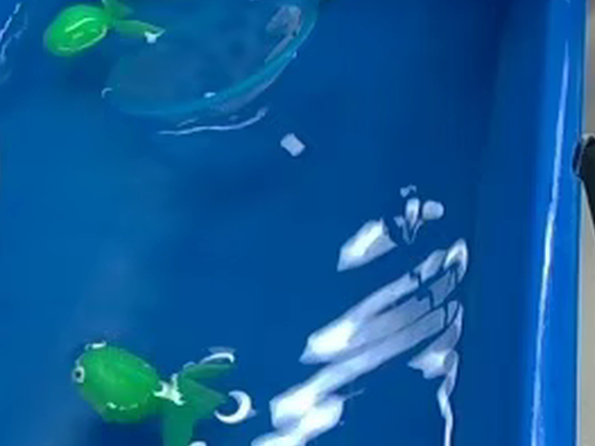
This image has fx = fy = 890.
> How far does the point at x=175, y=39 lie from the point of view of this shot? Give it in metres.
0.302 m
> Could you tell me how far apart the point at x=568, y=64 and the point at x=299, y=290 really are? Give it in metres.
0.091 m
> What's the depth to the point at x=299, y=290? Give it in metres.
0.243 m
> From the camera's point of view, which is nearer: the point at x=331, y=175 or the point at x=568, y=64?
The point at x=568, y=64
